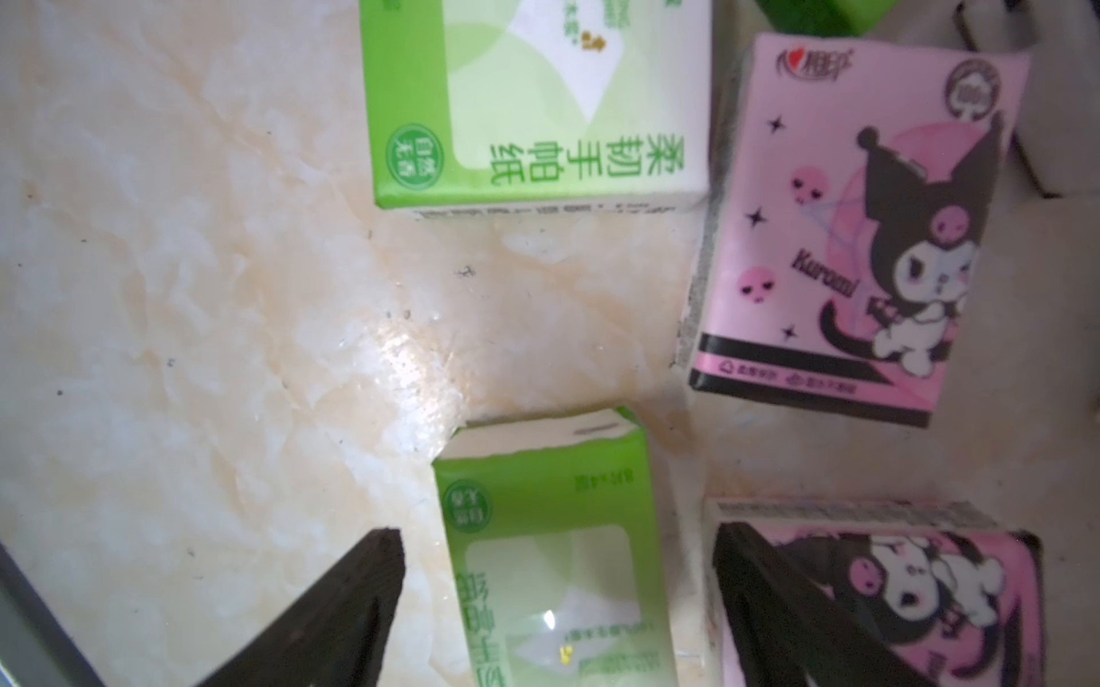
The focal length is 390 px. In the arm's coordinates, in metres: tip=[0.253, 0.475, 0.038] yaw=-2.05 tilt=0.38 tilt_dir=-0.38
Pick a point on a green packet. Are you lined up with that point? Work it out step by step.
Green packet: at (553, 571)
Where the gripper would land: (553, 560)
Gap right in the image ≈ 0.000 m
Gap up in the image ≈ 0.000 m
Image right, in the arm's axes = (cos(yaw), sin(yaw)) = (cos(-2.05), sin(-2.05)) = (-0.461, -0.887)
Image up, in the arm's axes = (-sin(yaw), cos(yaw)) = (0.887, -0.461)
Move = gap right × image right + gap up × image up = 0.000 × (-0.461, -0.887) + 0.000 × (0.887, -0.461) = (0.000, 0.000) m
Goal = tip + move = (0.253, 0.475) + (0.000, 0.000) = (0.253, 0.475) m
Distance to move = √(0.000² + 0.000²) = 0.000 m
Lined up (within 0.02 m)? 0.000 < 0.02, so yes
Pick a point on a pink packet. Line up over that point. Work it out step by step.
Pink packet: at (892, 583)
Where the gripper would land: (553, 560)
Gap right in the image ≈ 0.082 m
Gap up in the image ≈ -0.004 m
Image right, in the arm's axes = (cos(yaw), sin(yaw)) = (cos(-2.05), sin(-2.05)) = (-0.461, -0.887)
Image up, in the arm's axes = (-sin(yaw), cos(yaw)) = (0.887, -0.461)
Move = gap right × image right + gap up × image up = 0.082 × (-0.461, -0.887) + (-0.004) × (0.887, -0.461) = (-0.041, -0.071) m
Goal = tip + move = (0.253, 0.475) + (-0.041, -0.071) = (0.212, 0.404) m
Distance to move = √((-0.041)² + (-0.071)²) = 0.082 m
Already lined up (within 0.02 m)? 0.082 ≥ 0.02, so no
